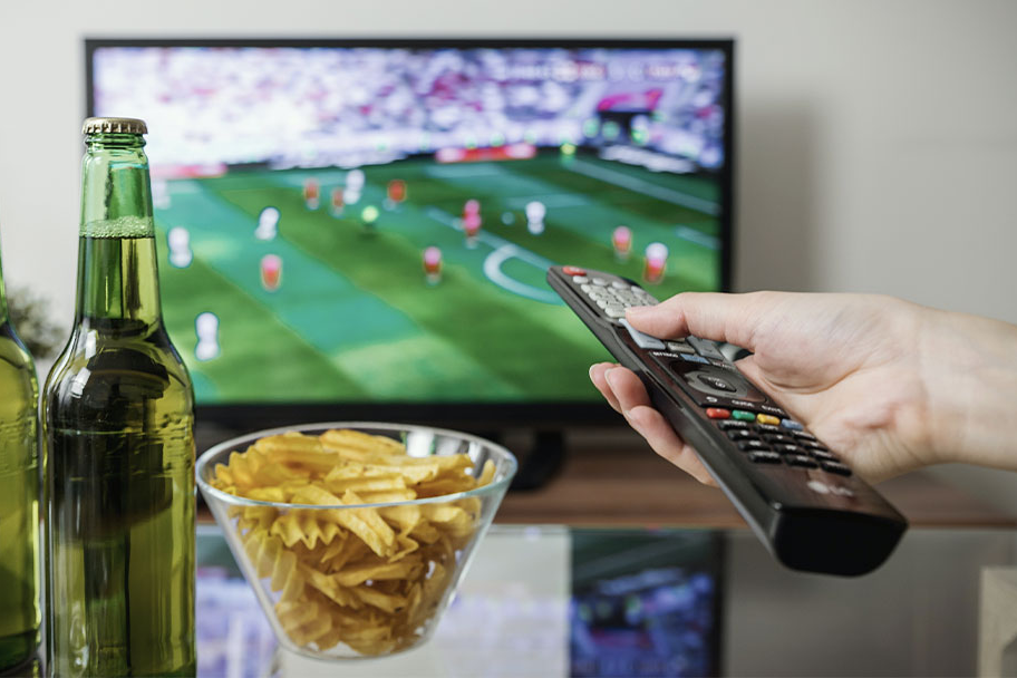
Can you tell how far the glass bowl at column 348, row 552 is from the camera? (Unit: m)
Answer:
Somewhere near 0.778 meters.
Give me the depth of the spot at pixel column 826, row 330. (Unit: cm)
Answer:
It's about 90.3 centimeters away.
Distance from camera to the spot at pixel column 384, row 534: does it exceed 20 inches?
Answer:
Yep
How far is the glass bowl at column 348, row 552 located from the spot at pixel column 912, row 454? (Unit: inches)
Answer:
About 13.4 inches apart.
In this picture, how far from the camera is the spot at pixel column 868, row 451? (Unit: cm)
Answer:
89.1 centimeters from the camera.
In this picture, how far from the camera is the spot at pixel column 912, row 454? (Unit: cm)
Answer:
88.2 centimeters or so.
